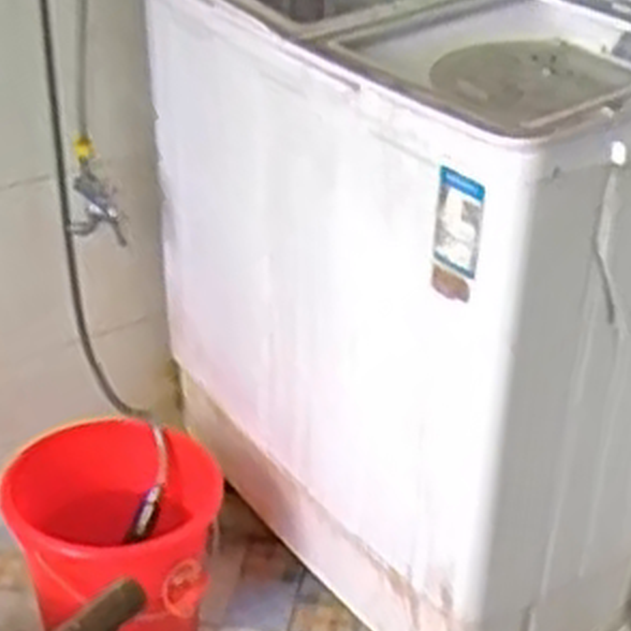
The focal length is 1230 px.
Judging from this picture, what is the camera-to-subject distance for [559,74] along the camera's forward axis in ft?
4.64

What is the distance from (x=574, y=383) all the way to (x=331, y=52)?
0.46 meters

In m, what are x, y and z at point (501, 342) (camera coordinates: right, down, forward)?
(0.198, 0.029, 1.319)

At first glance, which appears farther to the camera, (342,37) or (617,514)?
(617,514)

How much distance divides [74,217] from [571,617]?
90.3 cm

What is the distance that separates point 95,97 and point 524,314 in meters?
0.76

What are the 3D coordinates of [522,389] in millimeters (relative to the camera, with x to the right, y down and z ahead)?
(228, 82, 1359)

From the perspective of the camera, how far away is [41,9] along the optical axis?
5.334ft

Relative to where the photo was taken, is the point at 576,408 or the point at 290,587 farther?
the point at 290,587

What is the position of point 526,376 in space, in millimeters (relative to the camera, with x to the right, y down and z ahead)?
(230, 68, 1348)

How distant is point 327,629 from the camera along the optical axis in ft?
6.03

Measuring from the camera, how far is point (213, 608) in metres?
1.93

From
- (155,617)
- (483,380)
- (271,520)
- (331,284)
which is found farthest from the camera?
(271,520)

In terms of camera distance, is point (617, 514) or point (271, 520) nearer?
point (617, 514)

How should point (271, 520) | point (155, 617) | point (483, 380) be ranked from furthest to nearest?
point (271, 520) > point (155, 617) > point (483, 380)

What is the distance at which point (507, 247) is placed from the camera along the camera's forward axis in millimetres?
1235

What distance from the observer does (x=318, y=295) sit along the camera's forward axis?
1.59m

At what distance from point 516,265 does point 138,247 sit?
0.83 metres

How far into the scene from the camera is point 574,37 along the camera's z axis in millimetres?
1469

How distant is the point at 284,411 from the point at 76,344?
0.46 meters

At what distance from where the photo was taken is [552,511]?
152.1 centimetres

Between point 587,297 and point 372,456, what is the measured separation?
15.62 inches

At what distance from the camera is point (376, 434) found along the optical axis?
155.0 cm
